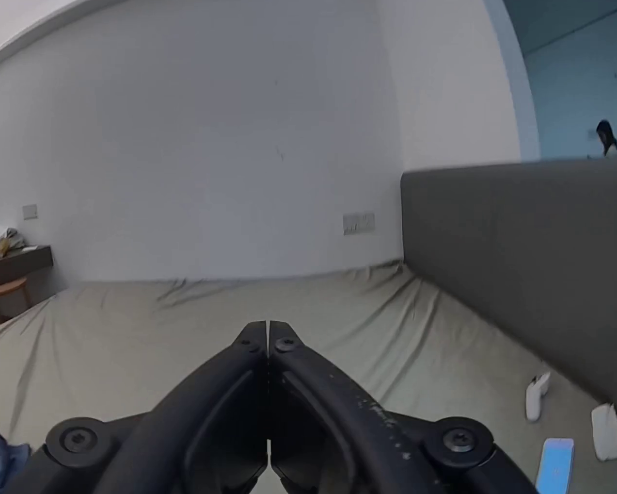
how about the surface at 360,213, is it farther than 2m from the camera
No
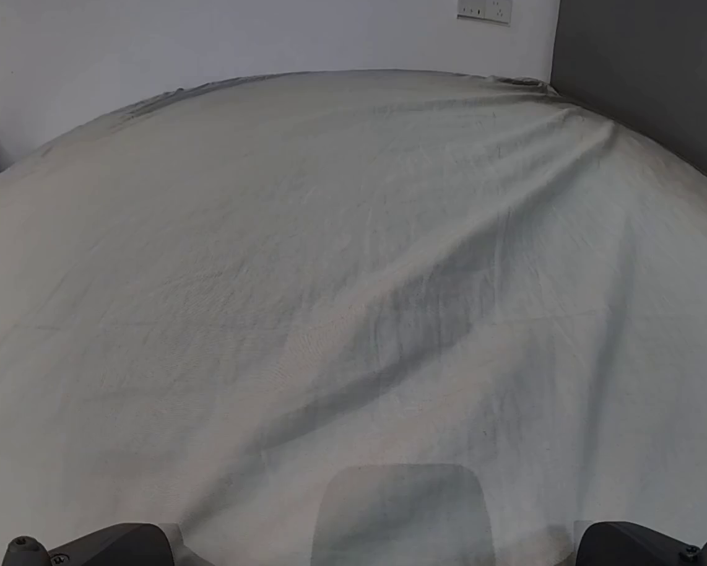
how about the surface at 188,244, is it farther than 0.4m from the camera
No
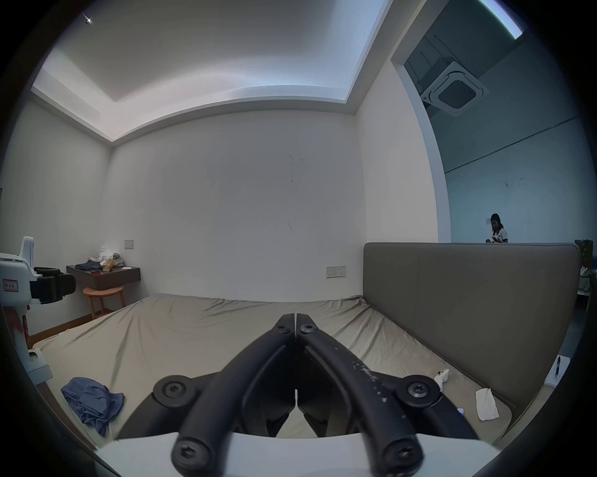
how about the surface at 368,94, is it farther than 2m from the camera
No
